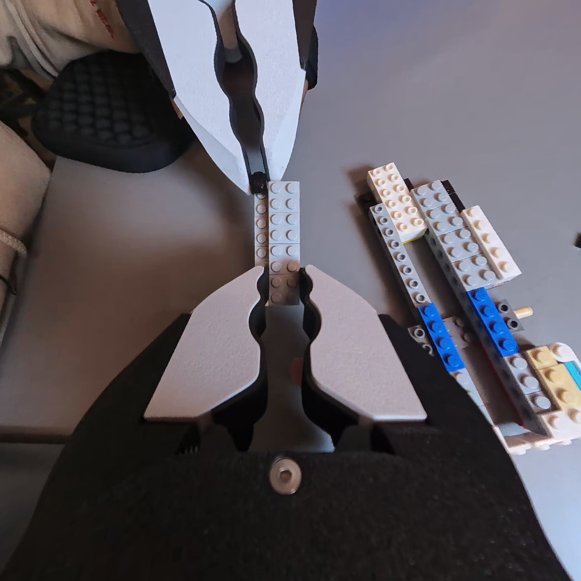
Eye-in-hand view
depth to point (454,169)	17.0 centimetres
